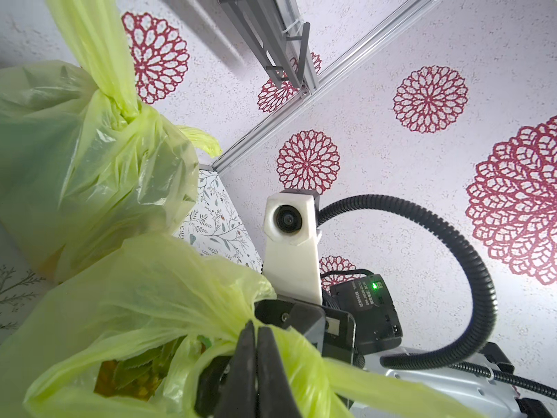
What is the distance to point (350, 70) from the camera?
0.706 metres

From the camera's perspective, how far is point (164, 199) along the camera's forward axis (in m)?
0.203

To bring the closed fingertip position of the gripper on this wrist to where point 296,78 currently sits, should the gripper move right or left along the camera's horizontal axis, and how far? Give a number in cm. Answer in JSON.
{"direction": "right", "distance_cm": 3.6}

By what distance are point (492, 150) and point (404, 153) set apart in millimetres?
194

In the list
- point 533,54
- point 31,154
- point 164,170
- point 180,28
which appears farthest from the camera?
point 533,54

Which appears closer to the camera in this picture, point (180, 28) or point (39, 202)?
point (39, 202)

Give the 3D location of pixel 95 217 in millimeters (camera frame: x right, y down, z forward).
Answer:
(-148, 6, 177)

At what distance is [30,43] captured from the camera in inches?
9.81

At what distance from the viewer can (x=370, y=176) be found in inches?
28.53

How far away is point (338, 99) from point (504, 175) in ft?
1.520

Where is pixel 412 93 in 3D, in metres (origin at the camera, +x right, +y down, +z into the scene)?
(0.368, -0.301, 0.676)

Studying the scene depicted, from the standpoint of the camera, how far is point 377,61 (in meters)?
0.691

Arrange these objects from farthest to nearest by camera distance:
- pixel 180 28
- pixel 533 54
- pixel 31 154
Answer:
pixel 533 54 → pixel 180 28 → pixel 31 154

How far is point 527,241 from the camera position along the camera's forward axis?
2.074 feet

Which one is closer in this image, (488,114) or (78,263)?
(78,263)

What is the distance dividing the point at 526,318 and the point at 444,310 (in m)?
0.174

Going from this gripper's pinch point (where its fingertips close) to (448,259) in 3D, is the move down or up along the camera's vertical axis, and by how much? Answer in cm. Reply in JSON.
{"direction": "down", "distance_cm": 8.0}

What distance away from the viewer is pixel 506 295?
65.5 centimetres

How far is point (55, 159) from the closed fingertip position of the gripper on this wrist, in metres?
0.173

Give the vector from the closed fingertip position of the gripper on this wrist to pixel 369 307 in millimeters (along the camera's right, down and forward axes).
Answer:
(92, 38, 134)

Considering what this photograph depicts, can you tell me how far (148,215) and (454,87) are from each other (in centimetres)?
79.1

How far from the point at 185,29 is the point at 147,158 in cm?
28.5

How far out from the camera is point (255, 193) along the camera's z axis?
835 millimetres

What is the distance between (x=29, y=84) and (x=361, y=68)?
760 millimetres

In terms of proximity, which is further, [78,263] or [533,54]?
[533,54]

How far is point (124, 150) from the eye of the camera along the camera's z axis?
0.553 ft

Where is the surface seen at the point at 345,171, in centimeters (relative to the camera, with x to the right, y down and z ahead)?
(20.5, -11.1, 74.4)
